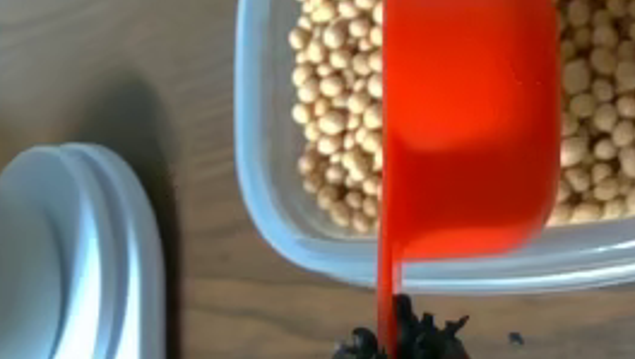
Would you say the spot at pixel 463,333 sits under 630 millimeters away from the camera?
yes
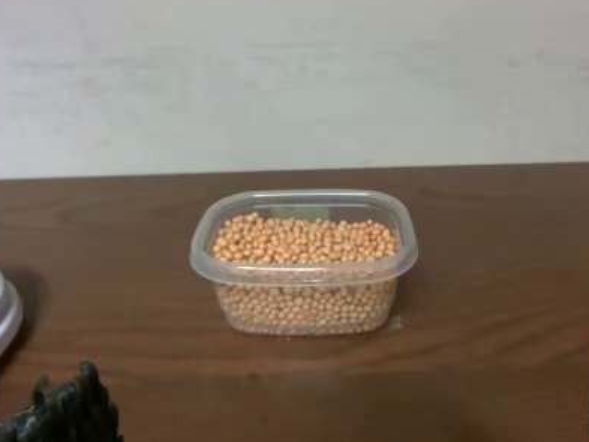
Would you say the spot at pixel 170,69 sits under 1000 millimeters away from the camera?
yes
